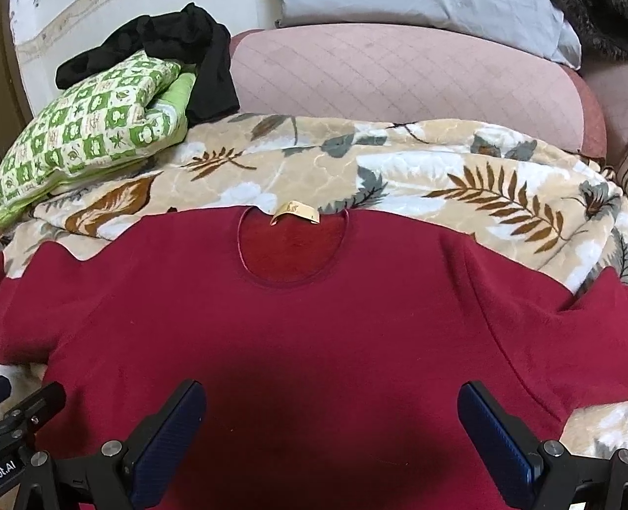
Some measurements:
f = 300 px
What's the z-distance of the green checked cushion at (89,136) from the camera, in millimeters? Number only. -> 349
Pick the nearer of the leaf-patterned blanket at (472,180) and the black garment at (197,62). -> leaf-patterned blanket
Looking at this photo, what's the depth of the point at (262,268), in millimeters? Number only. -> 237
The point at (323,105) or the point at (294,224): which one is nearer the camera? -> point at (294,224)
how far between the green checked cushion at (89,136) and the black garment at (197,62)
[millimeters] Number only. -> 267
